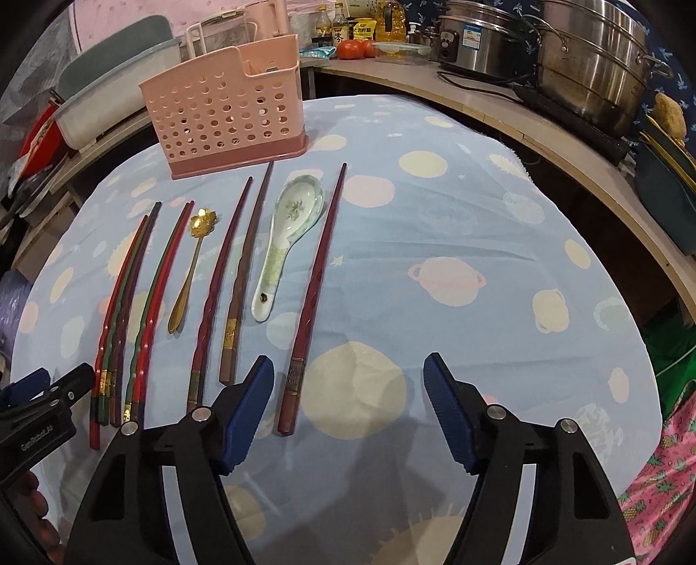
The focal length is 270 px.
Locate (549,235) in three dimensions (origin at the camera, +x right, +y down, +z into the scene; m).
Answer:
(0.185, -0.053, 0.196)

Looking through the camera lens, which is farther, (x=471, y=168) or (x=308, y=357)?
(x=471, y=168)

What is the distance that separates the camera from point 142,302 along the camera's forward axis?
165mm

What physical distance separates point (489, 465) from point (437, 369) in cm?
5.0

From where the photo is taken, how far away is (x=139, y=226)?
8.75 inches

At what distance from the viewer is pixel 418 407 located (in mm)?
123

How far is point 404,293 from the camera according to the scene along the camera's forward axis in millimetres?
164

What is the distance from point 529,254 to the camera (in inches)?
7.16

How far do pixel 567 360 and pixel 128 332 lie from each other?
1.016 feet

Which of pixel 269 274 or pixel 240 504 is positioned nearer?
pixel 240 504

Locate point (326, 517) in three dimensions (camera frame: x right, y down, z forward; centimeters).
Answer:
(-1.1, 10.4, 9.2)

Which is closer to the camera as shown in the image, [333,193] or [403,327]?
[403,327]

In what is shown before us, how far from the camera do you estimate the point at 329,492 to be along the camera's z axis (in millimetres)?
100

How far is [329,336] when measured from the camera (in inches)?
5.83

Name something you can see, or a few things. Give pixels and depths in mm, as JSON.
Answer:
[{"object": "pink perforated utensil holder", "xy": [226, 113], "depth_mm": 218}]

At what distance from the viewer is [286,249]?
0.609 ft

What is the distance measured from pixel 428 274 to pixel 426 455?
0.362 ft

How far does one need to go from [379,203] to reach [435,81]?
0.47 meters
